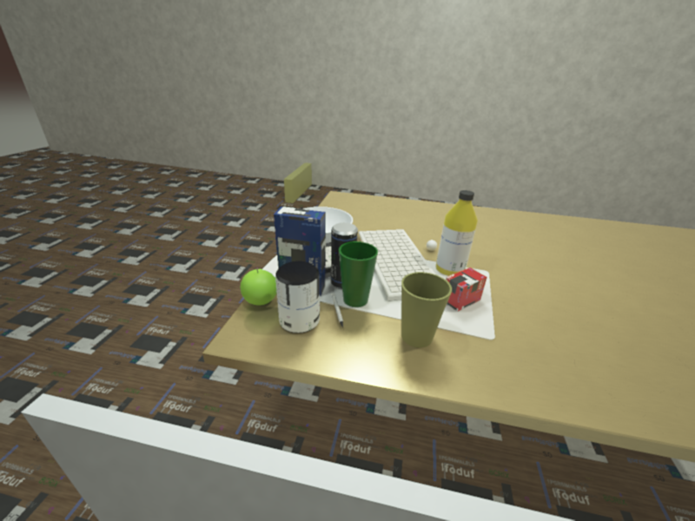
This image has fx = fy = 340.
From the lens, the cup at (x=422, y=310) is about 53.0 centimeters away.
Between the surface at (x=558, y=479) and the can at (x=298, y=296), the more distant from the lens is the surface at (x=558, y=479).
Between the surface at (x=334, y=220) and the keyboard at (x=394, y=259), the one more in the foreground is the keyboard at (x=394, y=259).
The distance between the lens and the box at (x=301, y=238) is 63.4 centimeters.
